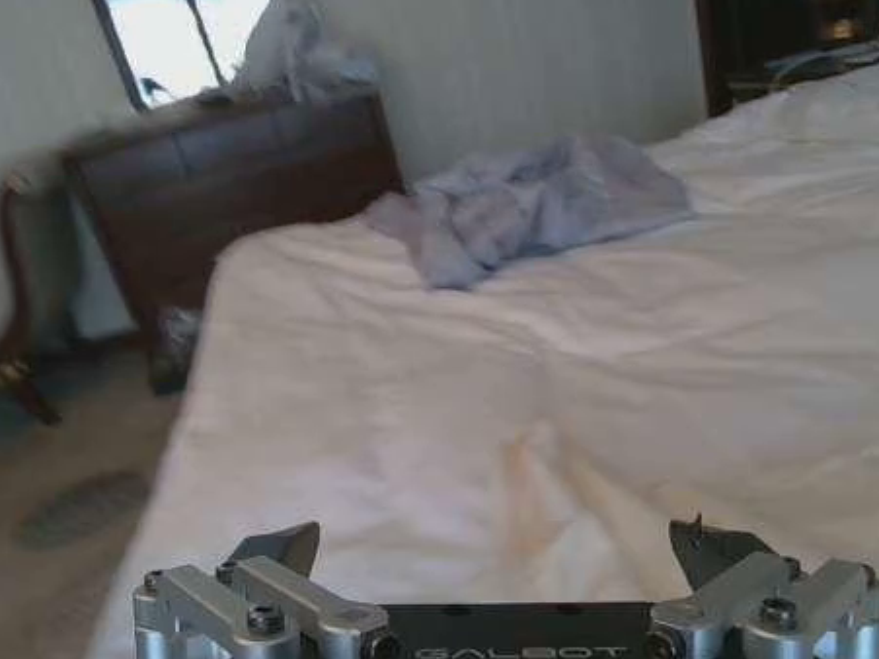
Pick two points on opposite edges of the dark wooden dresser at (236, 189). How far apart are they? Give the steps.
Real size ≈ 113.4 cm
Opposite edges: (106, 251), (384, 120)
Apparent size = sqrt((384 - 106)^2 + (251 - 120)^2) = 307 px
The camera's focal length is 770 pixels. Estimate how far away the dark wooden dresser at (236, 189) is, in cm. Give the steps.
Distance from the camera = focal length * real size / apparent size = 770 * 113.4 / 307 = 284.4 cm
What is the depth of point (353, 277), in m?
1.157
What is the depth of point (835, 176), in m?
1.063
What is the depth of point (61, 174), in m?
2.703
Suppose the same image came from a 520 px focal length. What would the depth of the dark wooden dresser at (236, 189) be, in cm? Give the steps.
Distance from the camera = focal length * real size / apparent size = 520 * 113.4 / 307 = 192.1 cm
